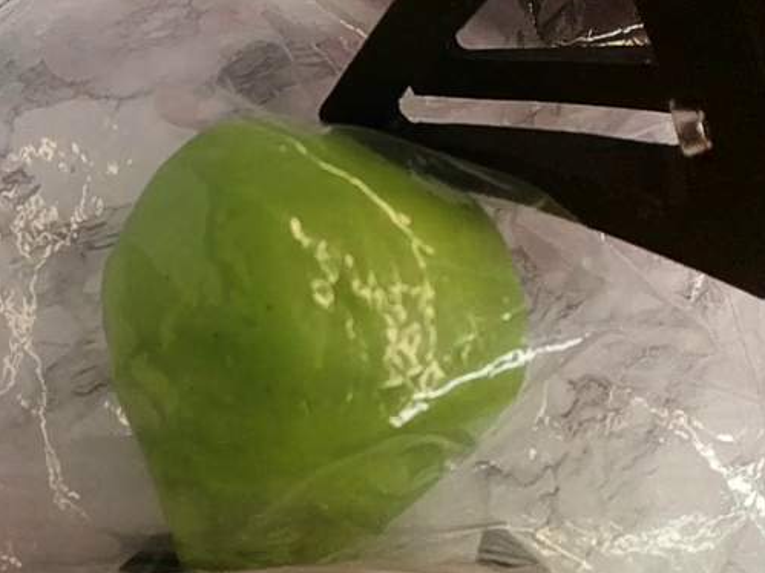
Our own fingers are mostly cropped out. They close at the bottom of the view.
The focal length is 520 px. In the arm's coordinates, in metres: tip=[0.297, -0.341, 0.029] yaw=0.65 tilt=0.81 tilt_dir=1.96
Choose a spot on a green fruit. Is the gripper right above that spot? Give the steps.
Green fruit: at (313, 305)
Spot straight below the gripper: (330, 561)
Error right in the picture ~ -0.010 m
Error up in the picture ~ 0.041 m
Picture right, in the arm's axes = (cos(yaw), sin(yaw)) = (cos(0.65), sin(0.65)) = (0.796, 0.605)
Picture up, in the arm's axes = (-sin(yaw), cos(yaw)) = (-0.605, 0.796)
Move = error right * picture right + error up * picture up = -0.010 * (0.796, 0.605) + 0.041 * (-0.605, 0.796) = (-0.033, 0.027) m
Target = tip + move = (0.297, -0.341) + (-0.033, 0.027) = (0.264, -0.314) m
Distance to move = sqrt((-0.033)**2 + 0.027**2) = 0.043 m
Lined up (within 0.02 m)? 0.043 >= 0.02, so no
